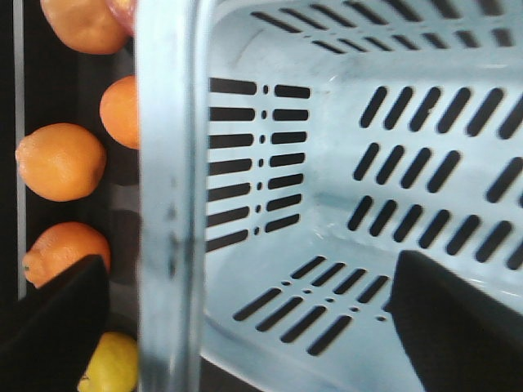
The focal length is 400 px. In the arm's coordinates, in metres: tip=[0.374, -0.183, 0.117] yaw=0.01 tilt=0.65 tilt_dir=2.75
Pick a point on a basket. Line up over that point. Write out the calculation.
Basket: at (362, 135)
Spot straight below the gripper: (253, 280)
Gap right in the picture ≈ -0.038 m (measured in the arm's xy plane; from this camera angle, the point appears right of the landing spot)
Gap up in the picture ≈ 0.038 m
Picture right, in the arm's axes = (cos(yaw), sin(yaw)) = (cos(0.01), sin(0.01)) = (1.000, 0.010)
Picture up, in the arm's axes = (-sin(yaw), cos(yaw)) = (-0.010, 1.000)
Move = gap right * picture right + gap up * picture up = -0.038 * (1.000, 0.010) + 0.038 * (-0.010, 1.000) = (-0.038, 0.038) m
Goal = tip + move = (0.374, -0.183) + (-0.038, 0.038) = (0.336, -0.145) m
Distance to move = sqrt((-0.038)^2 + 0.038^2) = 0.054 m
Already lined up (within 0.02 m)? 0.054 >= 0.02, so no
